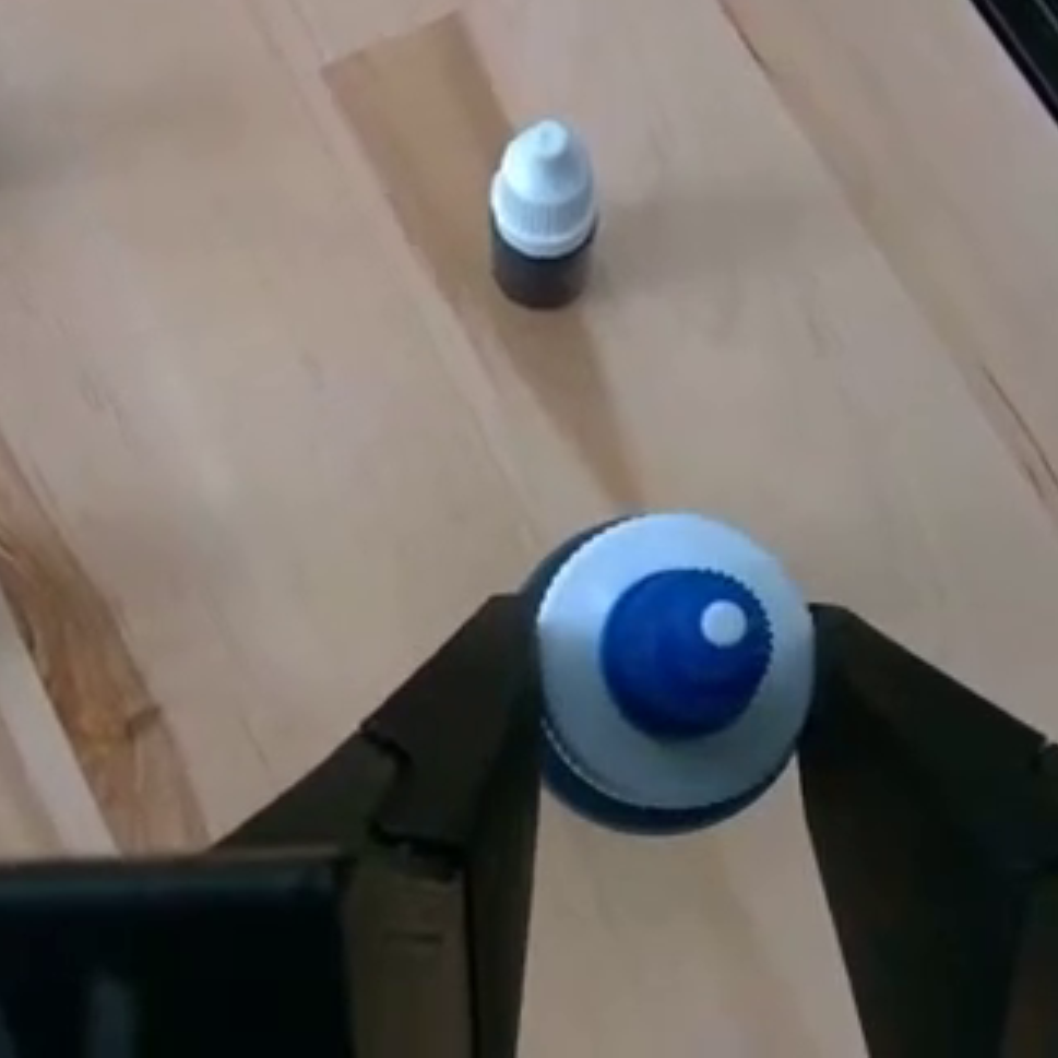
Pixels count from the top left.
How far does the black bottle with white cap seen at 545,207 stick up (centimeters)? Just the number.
4

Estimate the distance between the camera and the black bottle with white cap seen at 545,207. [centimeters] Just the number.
17

